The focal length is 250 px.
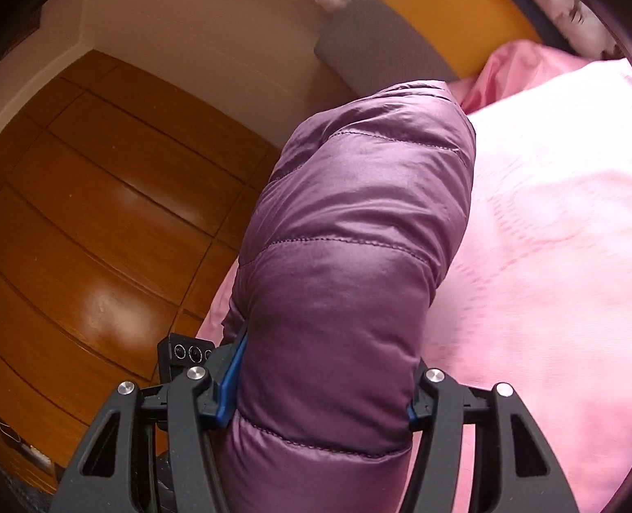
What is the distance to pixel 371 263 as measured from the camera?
8.4cm

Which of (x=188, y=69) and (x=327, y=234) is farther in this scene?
(x=188, y=69)

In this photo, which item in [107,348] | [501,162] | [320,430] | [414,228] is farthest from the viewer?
[107,348]

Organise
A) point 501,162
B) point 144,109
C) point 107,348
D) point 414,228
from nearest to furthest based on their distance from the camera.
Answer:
point 414,228 < point 501,162 < point 107,348 < point 144,109

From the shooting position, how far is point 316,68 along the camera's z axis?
98.1cm

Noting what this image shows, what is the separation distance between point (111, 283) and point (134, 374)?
46.0 cm

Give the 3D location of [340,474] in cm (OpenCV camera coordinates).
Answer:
(0.8, 7.1, 5.9)

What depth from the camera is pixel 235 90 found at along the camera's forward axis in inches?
47.57

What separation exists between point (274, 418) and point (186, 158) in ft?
4.86

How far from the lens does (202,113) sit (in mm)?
1295

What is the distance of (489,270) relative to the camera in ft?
0.51

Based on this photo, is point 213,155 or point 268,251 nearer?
point 268,251

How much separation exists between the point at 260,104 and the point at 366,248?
60.07 inches

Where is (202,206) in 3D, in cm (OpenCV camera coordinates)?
(-60.7, -27.3, 123.1)

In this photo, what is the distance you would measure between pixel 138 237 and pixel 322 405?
1.32m

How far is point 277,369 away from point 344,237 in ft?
0.17

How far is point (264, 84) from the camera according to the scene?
1141 mm

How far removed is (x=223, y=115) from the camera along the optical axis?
4.482ft

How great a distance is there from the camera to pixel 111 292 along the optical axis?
2.993 feet

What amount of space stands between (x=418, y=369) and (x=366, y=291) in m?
0.04

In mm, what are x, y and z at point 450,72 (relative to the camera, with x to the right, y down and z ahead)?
(446, -617, 576)

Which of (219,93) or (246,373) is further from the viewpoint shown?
(219,93)

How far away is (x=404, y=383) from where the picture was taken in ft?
0.24
